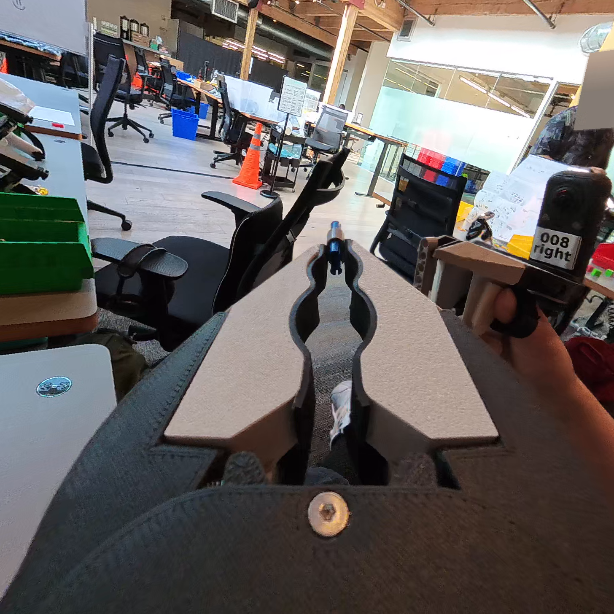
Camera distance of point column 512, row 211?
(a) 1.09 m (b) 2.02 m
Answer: (b) 2.02 m
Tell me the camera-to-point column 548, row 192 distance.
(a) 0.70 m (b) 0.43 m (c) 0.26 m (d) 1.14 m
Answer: (c) 0.26 m
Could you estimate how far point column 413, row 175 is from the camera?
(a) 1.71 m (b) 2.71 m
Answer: (a) 1.71 m
